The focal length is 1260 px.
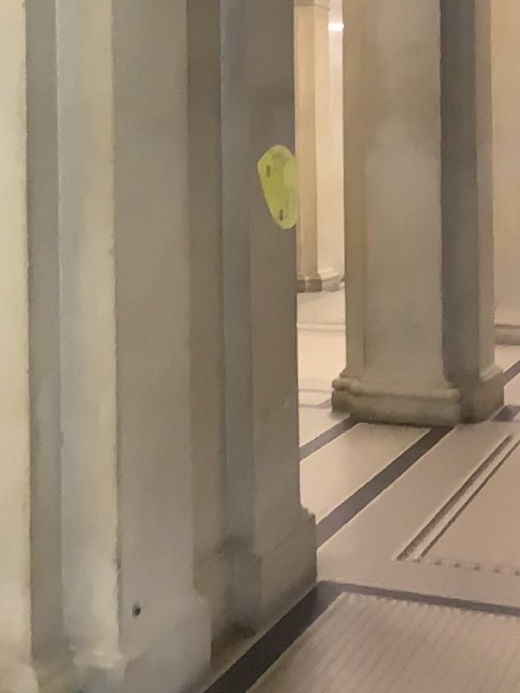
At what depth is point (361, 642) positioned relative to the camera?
15.0ft

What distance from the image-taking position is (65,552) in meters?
3.69

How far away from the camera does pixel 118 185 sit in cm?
369

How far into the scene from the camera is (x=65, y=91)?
11.5 feet

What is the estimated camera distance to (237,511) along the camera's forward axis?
4.71m

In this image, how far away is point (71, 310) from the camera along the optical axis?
3.60 meters

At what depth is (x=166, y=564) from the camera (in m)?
3.98

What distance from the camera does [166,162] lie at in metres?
3.84

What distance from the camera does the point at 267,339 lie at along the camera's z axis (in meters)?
4.76
